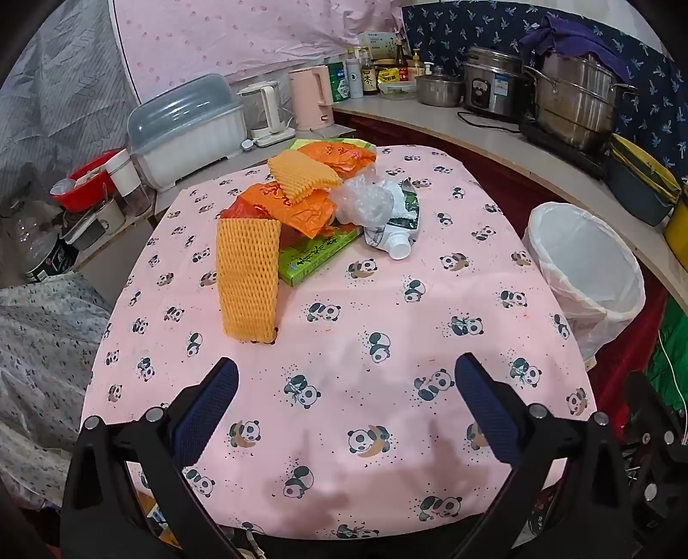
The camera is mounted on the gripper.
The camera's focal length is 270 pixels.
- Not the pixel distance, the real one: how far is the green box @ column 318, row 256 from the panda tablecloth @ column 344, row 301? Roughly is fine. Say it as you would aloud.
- seven centimetres
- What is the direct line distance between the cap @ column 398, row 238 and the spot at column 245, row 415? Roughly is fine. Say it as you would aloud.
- twenty-six centimetres
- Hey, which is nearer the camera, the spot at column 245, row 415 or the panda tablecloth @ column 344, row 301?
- the spot at column 245, row 415
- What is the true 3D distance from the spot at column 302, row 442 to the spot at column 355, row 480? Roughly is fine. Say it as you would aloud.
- six centimetres
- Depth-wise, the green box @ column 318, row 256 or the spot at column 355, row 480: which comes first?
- the spot at column 355, row 480
